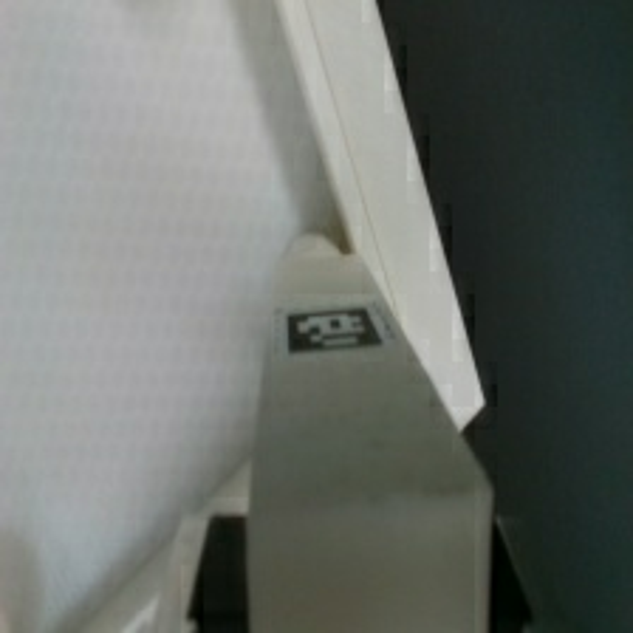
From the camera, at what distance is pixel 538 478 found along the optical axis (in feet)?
0.683

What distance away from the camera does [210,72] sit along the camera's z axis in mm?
168

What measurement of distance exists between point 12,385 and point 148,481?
0.179 feet

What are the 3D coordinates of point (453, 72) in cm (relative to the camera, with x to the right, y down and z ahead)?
(5.3, -5.4, 18.1)

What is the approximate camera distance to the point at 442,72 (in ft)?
0.591

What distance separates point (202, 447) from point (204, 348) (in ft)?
0.078

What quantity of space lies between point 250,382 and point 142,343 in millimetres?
43

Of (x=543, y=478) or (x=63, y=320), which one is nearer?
(x=63, y=320)

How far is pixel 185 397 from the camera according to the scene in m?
0.181

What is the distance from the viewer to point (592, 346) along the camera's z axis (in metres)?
0.203

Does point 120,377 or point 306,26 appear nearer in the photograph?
point 306,26

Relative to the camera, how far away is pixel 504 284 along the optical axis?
194mm

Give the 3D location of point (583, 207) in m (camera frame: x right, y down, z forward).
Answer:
(0.114, -0.025, 0.195)

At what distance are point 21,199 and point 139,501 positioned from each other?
7.9cm

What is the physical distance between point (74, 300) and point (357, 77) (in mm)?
117

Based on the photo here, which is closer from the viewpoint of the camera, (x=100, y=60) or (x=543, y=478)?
(x=100, y=60)

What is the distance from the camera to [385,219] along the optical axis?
0.521 feet

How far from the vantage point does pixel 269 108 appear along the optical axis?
17.2 cm

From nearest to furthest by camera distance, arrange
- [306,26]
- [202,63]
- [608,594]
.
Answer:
[306,26] → [202,63] → [608,594]

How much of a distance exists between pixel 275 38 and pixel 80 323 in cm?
9.7

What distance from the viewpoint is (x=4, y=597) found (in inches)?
7.15

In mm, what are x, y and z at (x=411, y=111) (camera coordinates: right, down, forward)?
(36, -45, 180)

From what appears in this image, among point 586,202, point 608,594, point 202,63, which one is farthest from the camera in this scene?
point 608,594
